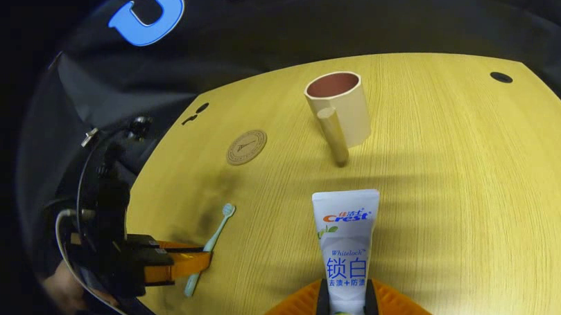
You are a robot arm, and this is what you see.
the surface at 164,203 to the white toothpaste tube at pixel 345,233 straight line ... 47.7 centimeters
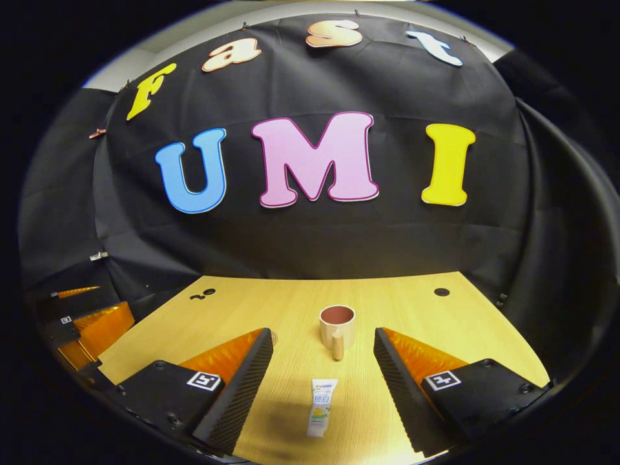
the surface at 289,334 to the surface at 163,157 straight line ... 77.2 centimeters
